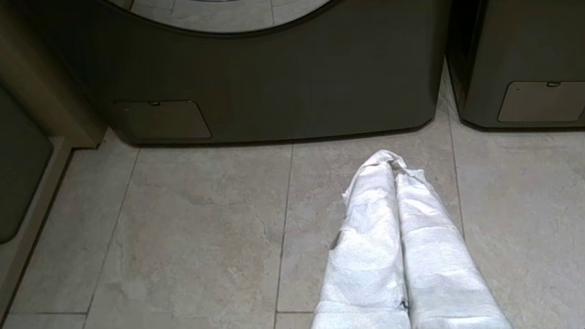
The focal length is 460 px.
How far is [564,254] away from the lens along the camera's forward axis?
2.461ft

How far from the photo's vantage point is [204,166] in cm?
101.9

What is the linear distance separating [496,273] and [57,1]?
33.03 inches

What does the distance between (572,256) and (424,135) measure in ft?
1.251

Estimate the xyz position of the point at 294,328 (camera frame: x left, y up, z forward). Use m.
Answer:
(-0.005, -0.284, 0.772)

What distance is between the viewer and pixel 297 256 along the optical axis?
33.50 inches

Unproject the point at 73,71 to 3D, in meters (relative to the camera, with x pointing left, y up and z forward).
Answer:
(0.389, 0.164, 0.889)

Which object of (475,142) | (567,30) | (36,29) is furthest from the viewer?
(475,142)

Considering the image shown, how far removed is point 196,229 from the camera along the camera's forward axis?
0.927 meters

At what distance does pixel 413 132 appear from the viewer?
976 mm

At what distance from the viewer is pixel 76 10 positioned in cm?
77.1

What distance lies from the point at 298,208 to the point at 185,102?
297 mm

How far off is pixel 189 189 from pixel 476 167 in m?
0.597

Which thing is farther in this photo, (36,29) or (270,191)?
(270,191)

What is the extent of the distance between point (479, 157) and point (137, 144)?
74.0 centimetres

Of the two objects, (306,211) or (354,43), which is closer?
(354,43)

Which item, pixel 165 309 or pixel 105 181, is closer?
pixel 165 309

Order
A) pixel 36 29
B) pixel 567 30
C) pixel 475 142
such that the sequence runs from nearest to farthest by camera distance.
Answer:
pixel 567 30 < pixel 36 29 < pixel 475 142

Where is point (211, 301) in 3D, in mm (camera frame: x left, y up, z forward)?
(145, -248, 830)

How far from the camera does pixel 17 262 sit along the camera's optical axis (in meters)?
0.922

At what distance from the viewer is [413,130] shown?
0.978m

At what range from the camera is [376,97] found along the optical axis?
879 millimetres
